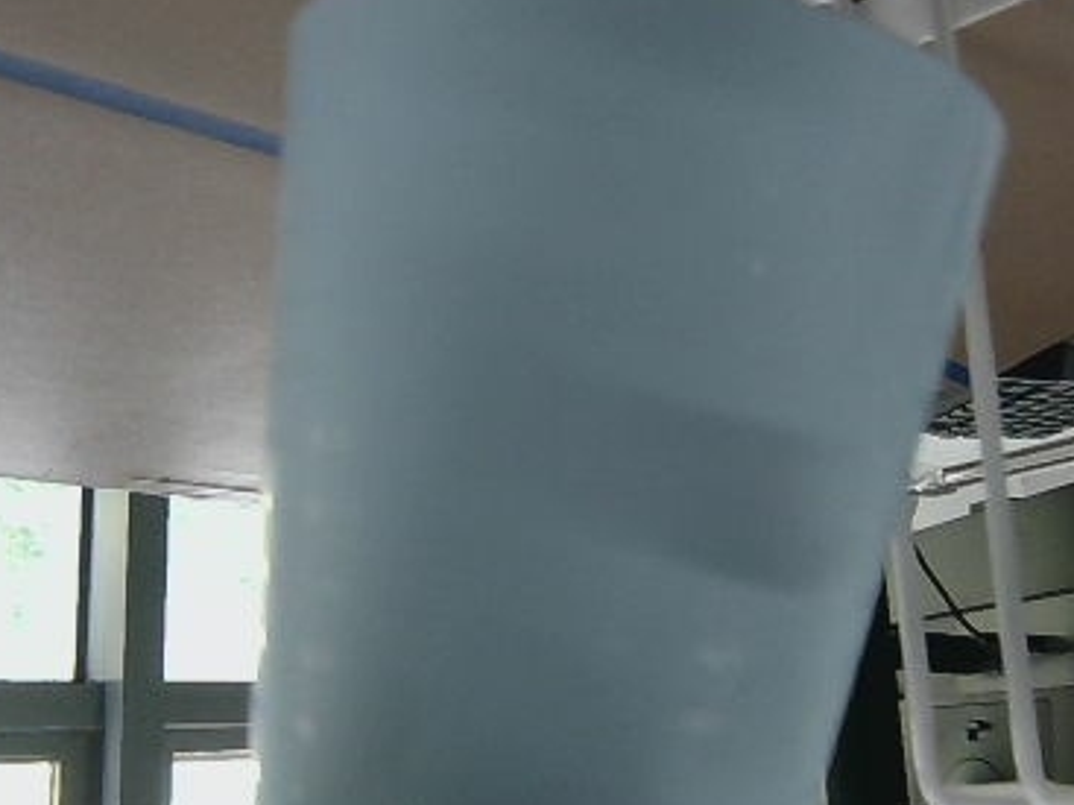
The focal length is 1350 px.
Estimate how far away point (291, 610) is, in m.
0.125
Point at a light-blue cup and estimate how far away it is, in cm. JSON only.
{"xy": [630, 229], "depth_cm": 10.8}
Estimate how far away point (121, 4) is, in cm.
26.0
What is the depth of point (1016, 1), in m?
0.247
